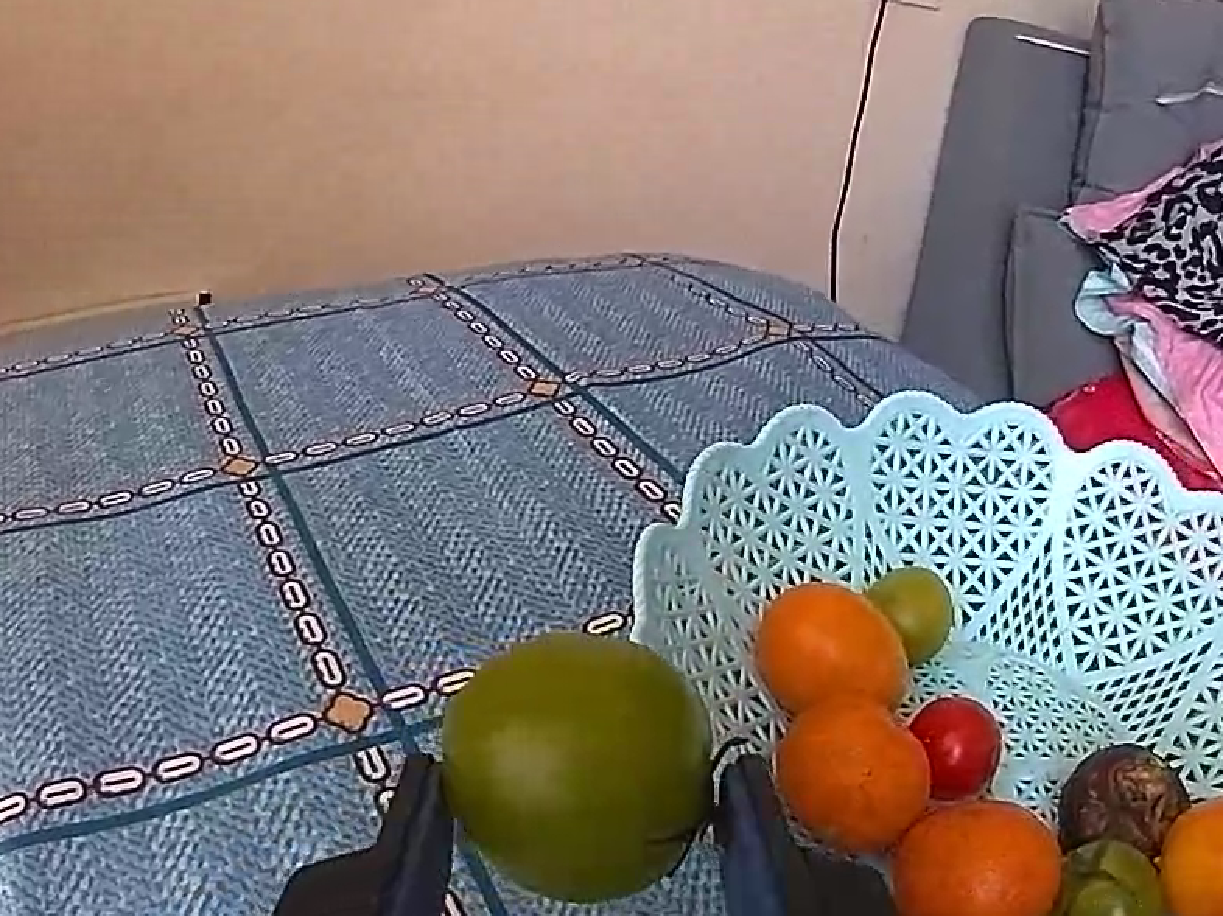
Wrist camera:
**Does the large green fruit at pixel (578,767) measure less than 68 mm from side to side? Return JSON.**
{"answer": true}

**Farther one, the blue checked cloth or the dark round fruit at pixel (1122,798)? Return JSON.**
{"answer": "blue checked cloth"}

**How much distance separates the camera from the pale blue lattice basket? Use millimetres. Return JSON.**
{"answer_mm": 283}

**I'd like the distance from the camera to the small red fruit at pixel (956,748). Use millimetres. Return JSON.**
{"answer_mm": 222}

